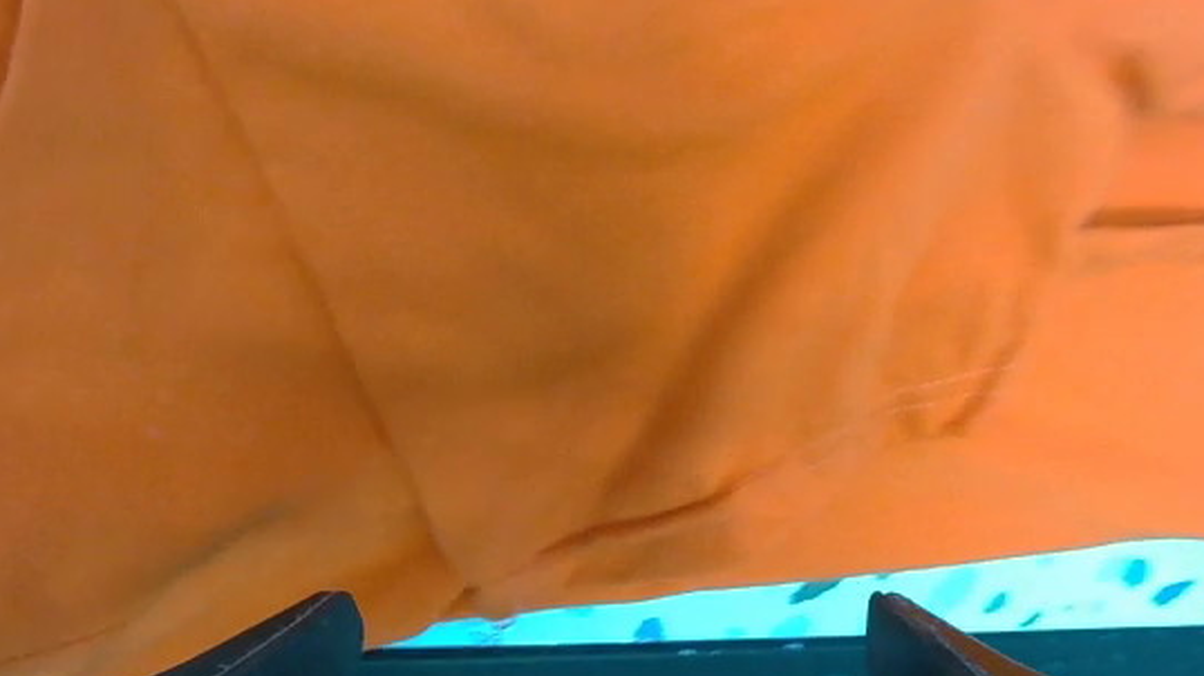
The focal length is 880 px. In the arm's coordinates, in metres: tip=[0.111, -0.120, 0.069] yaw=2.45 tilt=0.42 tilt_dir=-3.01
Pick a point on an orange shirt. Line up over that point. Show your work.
Orange shirt: pixel (435, 267)
Where the gripper would land: (541, 441)
Gap right in the image ≈ -0.019 m
Gap up in the image ≈ 0.043 m
Image right, in the arm's axes = (cos(yaw), sin(yaw)) = (cos(2.45), sin(2.45)) = (-0.770, 0.638)
Image up, in the arm's axes = (-sin(yaw), cos(yaw)) = (-0.638, -0.770)
Move = gap right * image right + gap up * image up = -0.019 * (-0.770, 0.638) + 0.043 * (-0.638, -0.770) = (-0.013, -0.045) m
Goal = tip + move = (0.111, -0.120) + (-0.013, -0.045) = (0.098, -0.165) m
Distance to move = sqrt((-0.013)^2 + (-0.045)^2) = 0.047 m
Lined up to begin with (within 0.02 m)? 0.047 >= 0.02, so no
